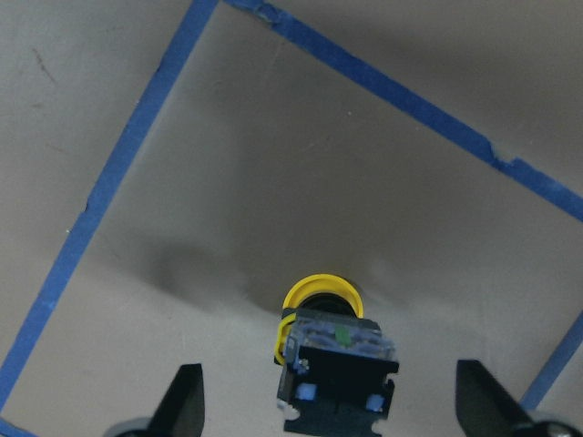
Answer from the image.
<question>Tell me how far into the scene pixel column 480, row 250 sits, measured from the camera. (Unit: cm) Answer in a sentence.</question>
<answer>In this image, the depth of pixel column 480, row 250 is roughly 20.3 centimeters.</answer>
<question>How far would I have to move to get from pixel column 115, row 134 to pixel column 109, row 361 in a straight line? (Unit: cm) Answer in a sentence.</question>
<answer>The distance from pixel column 115, row 134 to pixel column 109, row 361 is 10.9 centimeters.</answer>
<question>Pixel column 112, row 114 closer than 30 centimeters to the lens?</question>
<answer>yes</answer>
